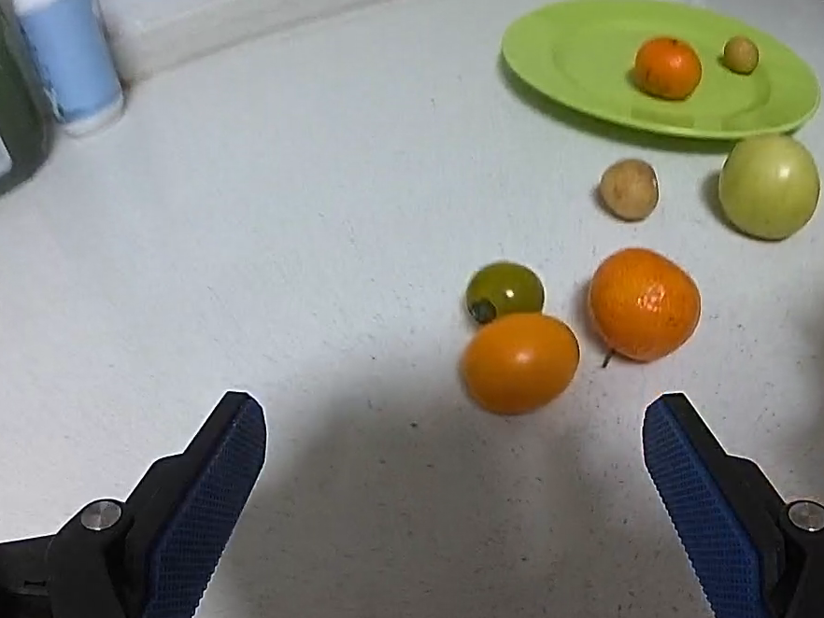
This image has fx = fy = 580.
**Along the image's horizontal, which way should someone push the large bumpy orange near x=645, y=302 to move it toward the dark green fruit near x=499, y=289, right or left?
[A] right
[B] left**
B

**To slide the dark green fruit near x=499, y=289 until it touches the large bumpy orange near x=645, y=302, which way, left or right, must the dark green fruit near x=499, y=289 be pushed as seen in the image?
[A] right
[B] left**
A

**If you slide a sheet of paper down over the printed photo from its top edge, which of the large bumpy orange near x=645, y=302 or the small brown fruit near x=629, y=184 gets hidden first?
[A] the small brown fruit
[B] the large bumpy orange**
A

